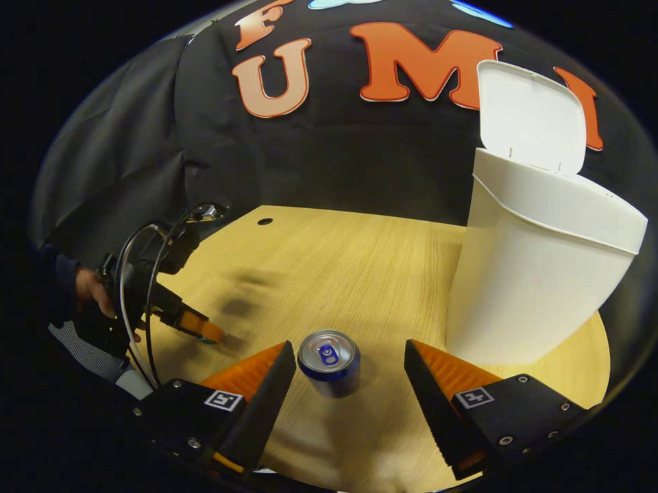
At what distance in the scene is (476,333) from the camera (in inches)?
7.12

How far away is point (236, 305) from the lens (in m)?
0.35

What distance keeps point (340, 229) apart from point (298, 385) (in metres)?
0.45

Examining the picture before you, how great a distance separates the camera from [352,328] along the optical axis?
0.973 ft

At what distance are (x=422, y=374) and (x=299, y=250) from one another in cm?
43.1

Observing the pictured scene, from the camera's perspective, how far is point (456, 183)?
470 mm

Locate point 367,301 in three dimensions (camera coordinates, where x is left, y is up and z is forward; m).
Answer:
(-0.062, -0.102, 0.343)

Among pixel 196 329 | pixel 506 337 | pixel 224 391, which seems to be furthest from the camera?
pixel 196 329

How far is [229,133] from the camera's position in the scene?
1.996ft

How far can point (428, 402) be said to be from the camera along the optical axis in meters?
0.08

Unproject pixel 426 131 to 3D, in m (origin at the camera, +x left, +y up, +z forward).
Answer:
(-0.220, 0.307, 0.410)

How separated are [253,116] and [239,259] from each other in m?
0.51

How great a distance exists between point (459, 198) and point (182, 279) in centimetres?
71.9

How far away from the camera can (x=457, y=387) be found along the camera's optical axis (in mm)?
72

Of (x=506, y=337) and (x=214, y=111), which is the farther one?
(x=214, y=111)

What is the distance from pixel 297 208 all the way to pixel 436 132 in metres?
0.52

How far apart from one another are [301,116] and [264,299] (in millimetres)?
536

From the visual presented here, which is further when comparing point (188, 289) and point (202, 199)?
point (202, 199)

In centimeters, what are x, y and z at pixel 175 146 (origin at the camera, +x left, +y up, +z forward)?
(56.5, 41.4, 57.2)

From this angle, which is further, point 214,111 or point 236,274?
point 214,111

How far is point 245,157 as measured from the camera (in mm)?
674

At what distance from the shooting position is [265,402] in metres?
0.08

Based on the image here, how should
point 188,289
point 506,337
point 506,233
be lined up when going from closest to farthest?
point 506,233
point 506,337
point 188,289
